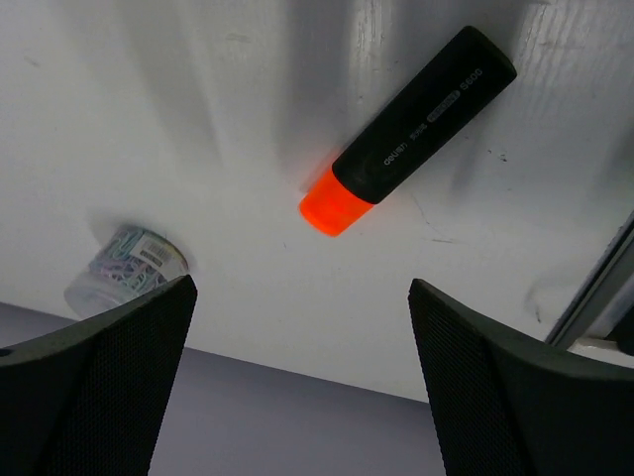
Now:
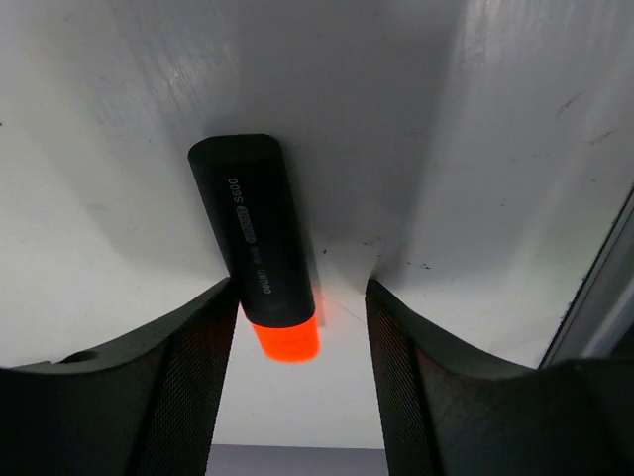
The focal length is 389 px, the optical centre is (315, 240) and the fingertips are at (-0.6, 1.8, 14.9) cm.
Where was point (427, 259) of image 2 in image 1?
[508, 150]
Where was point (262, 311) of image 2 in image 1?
[357, 173]
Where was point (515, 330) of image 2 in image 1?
[550, 270]
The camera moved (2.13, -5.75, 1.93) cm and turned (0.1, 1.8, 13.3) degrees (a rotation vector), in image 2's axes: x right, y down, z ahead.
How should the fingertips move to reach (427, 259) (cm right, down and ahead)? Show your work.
In image 1: (508, 150)
Lens distortion: small
Without the rotation = (508, 150) rotated by (-0.1, -1.8, -13.3) degrees = (468, 112)
Parallax in y = 112 − 259 = -147 px
Pixels from centre = 112 − 240 = -128 px
Depth = (focal length × move down − pixels from centre × move ahead) / parallax = (389 × (-5.75) − (-128) × 1.93) / (-147) = (-2236.75 − (-247.04)) / (-147) = -1989.71 / (-147) = 13.5 cm
Right of the camera = (x − centre x) × depth / focal length = (427 − 315) × 13.5 / 389 = 3.9 cm
Down from the camera = (y − centre y) × depth / focal length = (259 − 240) × 13.5 / 389 = 0.7 cm
Offset = (right, down, depth) − fingertips = (3.9, 0.7, 13.5) − (-0.6, 1.8, 14.9) = (4.5, -1.1, -1.4) cm
If I closed now, would that point be between the fingertips? no
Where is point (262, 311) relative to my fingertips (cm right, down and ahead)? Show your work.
In image 1: (357, 173)
Lens distortion: small
Without the rotation = (357, 173) rotated by (-0.1, -1.8, -13.3) degrees = (328, 167)
Parallax in y = 167 − 311 = -144 px
Pixels from centre = 167 − 240 = -73 px
Depth = (focal length × move down − pixels from centre × move ahead) / parallax = (389 × (-5.75) − (-73) × 1.93) / (-144) = (-2236.75 − (-140.89)) / (-144) = -2095.86 / (-144) = 14.6 cm
Right of the camera = (x − centre x) × depth / focal length = (262 − 315) × 14.6 / 389 = -2.0 cm
Down from the camera = (y − centre y) × depth / focal length = (311 − 240) × 14.6 / 389 = 2.7 cm
Offset = (right, down, depth) − fingertips = (-2.0, 2.7, 14.6) − (-0.6, 1.8, 14.9) = (-1.4, 0.9, -0.3) cm
If I closed now, would that point be between the fingertips? yes
